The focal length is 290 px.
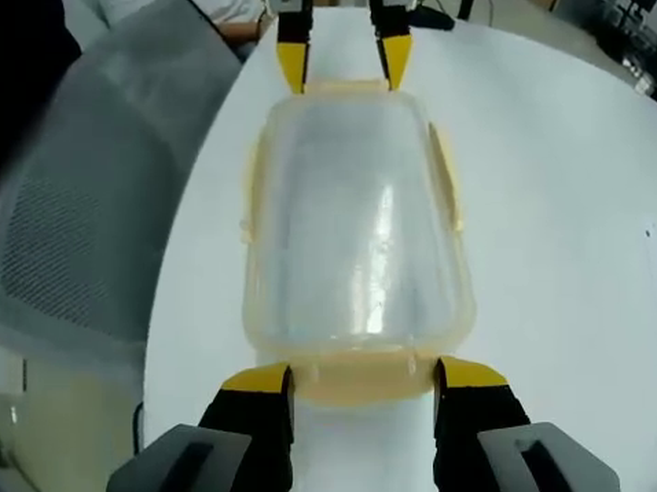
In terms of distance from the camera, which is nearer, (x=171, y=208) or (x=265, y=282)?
(x=265, y=282)

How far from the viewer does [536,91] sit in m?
0.33

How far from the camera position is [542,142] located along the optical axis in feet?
0.92

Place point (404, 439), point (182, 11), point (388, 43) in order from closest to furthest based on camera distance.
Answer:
point (388, 43) < point (404, 439) < point (182, 11)

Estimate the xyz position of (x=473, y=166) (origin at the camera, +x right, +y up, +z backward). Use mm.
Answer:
(149, 81, -266)

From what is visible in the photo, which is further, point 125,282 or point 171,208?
point 171,208

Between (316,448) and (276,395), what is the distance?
141 mm

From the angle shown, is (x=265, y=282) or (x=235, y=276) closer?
(x=265, y=282)

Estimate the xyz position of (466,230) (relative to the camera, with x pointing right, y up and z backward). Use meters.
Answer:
(0.123, 0.013, -0.239)

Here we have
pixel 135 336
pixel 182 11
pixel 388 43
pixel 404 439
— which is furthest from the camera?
pixel 182 11

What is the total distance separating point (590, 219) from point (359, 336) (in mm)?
299

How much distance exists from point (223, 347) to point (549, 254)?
0.31 m

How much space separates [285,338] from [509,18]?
141.22 inches

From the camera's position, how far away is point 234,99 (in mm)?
326

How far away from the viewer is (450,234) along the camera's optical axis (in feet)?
0.66

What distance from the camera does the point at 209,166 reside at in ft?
0.93

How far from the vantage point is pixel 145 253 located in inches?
9.85

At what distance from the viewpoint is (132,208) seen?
0.24 metres

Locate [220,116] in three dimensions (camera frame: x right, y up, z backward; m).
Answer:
(-0.136, 0.155, -0.314)

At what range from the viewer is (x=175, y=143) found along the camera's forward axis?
28.6 centimetres

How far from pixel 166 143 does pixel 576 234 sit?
1.518 feet

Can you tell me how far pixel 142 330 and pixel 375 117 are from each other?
11.51 inches

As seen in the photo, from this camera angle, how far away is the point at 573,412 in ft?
0.53
